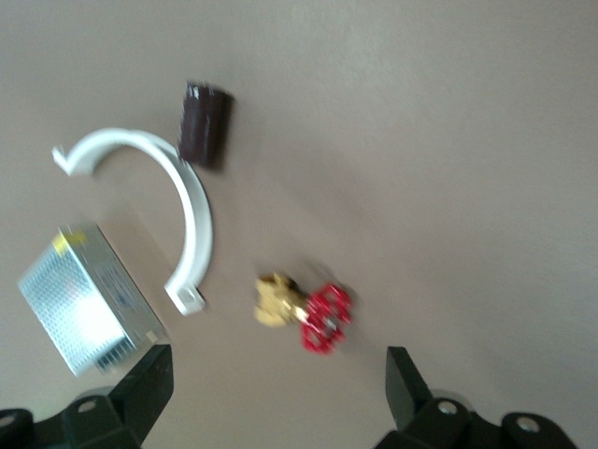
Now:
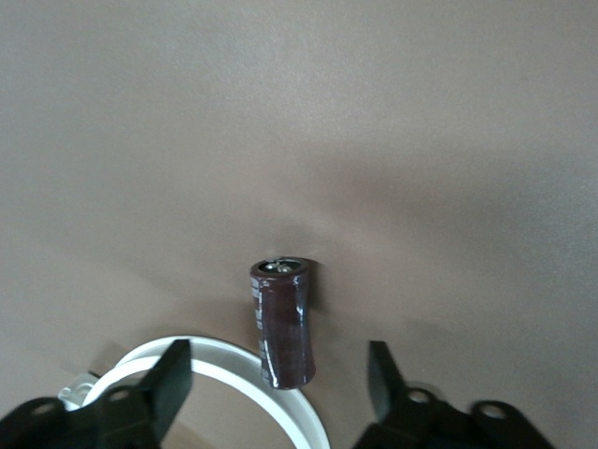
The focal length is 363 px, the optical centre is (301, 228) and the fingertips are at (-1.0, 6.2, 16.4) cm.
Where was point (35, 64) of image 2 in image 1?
out of view
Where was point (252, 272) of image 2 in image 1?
[189, 81]
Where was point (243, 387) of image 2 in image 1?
[164, 163]
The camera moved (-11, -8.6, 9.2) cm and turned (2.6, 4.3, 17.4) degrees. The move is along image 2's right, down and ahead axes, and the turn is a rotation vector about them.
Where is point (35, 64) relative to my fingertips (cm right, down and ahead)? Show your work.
In image 1: out of view, so can't triangulate
Estimated depth: about 20.1 cm
Right of the camera: about -14.9 cm
Down from the camera: about -9.2 cm
Offset = (right, down, depth) - fingertips = (-14.9, -9.2, 20.1) - (-1.0, 6.2, 16.4) = (-13.9, -15.4, 3.7) cm
Is that point where the fingertips would close? no
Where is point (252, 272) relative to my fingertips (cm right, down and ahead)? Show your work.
In image 1: (189, 81)
Lens distortion: small
Without the rotation = (189, 81) rotated by (-2.6, -4.3, -17.4) degrees = (123, 140)
Shift in y = 140 - 272 = -132 px
Pixels from centre = 140 - 228 = -88 px
Depth = (focal length * move down - pixels from centre * move ahead) / shift = (363 * (-8.6) - (-88) * 9.2) / (-132) = (-3121.8 - (-809.6)) / (-132) = -2312.2 / (-132) = 17.5 cm
Right of the camera = (x - centre x) * depth / focal length = (252 - 301) * 17.5 / 363 = -2.4 cm
Down from the camera = (y - centre y) * depth / focal length = (272 - 228) * 17.5 / 363 = 2.1 cm
Offset = (right, down, depth) - fingertips = (-2.4, 2.1, 17.5) - (-1.0, 6.2, 16.4) = (-1.4, -4.1, 1.1) cm
Is that point where the fingertips would close? no
